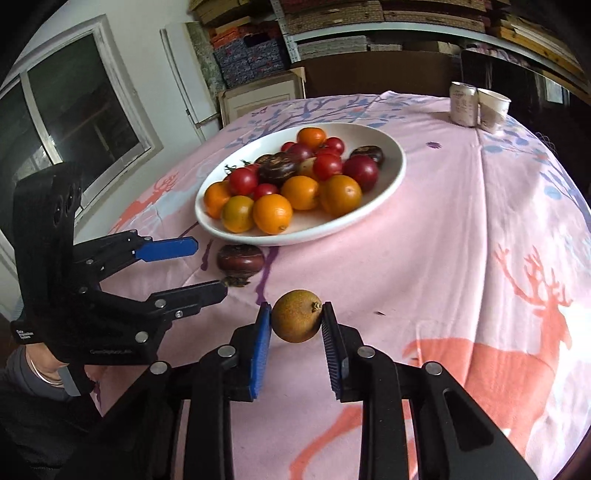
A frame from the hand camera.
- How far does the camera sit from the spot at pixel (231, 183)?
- 22.1 cm
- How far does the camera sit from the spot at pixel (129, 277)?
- 25.2 cm
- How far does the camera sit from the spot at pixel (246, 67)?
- 116.7 cm
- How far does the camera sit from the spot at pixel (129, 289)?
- 23.7 cm
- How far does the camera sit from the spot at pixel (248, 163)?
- 32.7 cm
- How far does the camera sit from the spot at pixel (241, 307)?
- 18.3 cm
